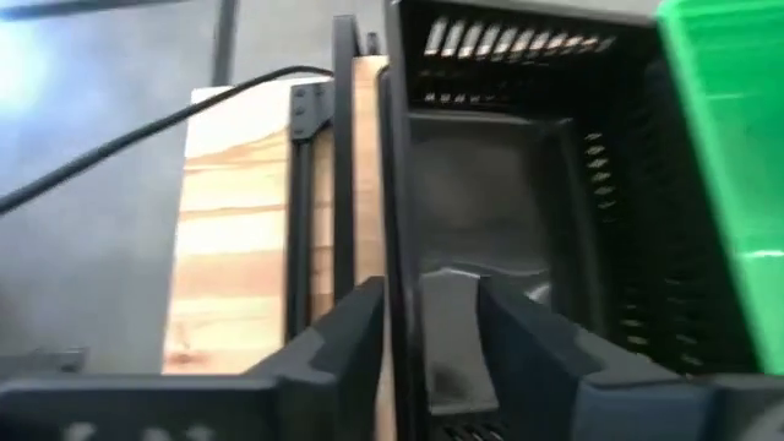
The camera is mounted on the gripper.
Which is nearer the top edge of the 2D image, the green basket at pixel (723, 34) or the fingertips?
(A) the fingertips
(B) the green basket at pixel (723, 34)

B

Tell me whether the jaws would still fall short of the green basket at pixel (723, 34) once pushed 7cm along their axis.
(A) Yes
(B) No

A

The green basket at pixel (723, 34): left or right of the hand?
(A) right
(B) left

A

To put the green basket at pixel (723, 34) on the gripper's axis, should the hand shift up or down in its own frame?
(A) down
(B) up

B

